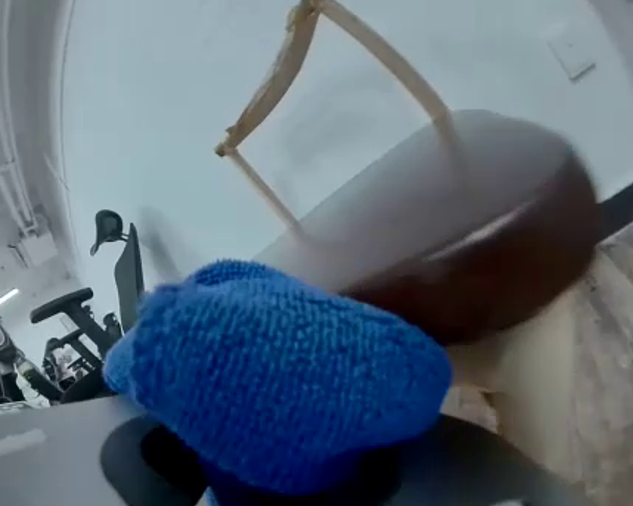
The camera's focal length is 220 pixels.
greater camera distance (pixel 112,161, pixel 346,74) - pixel 112,161
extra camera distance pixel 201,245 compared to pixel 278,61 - 52.5 centimetres
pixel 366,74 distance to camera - 42.2 centimetres
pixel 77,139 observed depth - 88.9 centimetres
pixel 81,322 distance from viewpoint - 45.5 centimetres
